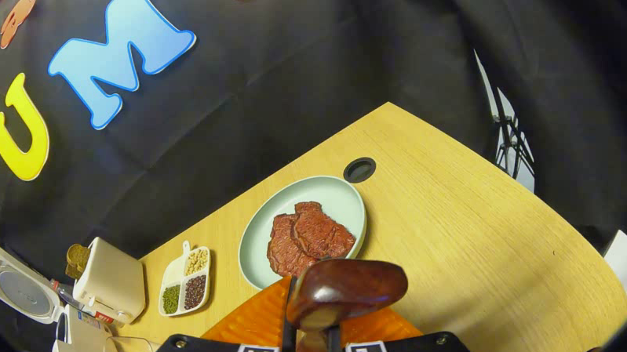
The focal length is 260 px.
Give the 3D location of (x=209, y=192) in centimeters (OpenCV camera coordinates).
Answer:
(-26.9, 4.9, 61.3)

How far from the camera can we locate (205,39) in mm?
429

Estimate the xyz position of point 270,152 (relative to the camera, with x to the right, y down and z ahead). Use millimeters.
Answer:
(-104, -64, 597)

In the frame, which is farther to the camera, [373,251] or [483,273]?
[373,251]

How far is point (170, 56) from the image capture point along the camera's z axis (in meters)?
0.43

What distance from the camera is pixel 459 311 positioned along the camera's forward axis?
0.16 meters

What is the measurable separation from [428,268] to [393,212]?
0.09 metres

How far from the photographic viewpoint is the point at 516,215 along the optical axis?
0.19 metres

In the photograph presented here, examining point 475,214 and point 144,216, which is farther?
point 144,216

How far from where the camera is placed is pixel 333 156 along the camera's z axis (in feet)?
1.43

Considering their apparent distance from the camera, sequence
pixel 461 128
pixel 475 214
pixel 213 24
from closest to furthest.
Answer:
pixel 475 214, pixel 213 24, pixel 461 128

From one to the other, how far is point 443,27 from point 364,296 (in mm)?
611

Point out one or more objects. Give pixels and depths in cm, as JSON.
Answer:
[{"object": "dark spoon bowl", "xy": [346, 283], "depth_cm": 6.3}]

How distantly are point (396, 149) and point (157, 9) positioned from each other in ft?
1.99

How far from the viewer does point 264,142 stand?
581 mm

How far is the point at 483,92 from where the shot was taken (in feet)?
1.64

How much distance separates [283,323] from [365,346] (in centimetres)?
3.6

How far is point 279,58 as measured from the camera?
1.577 feet
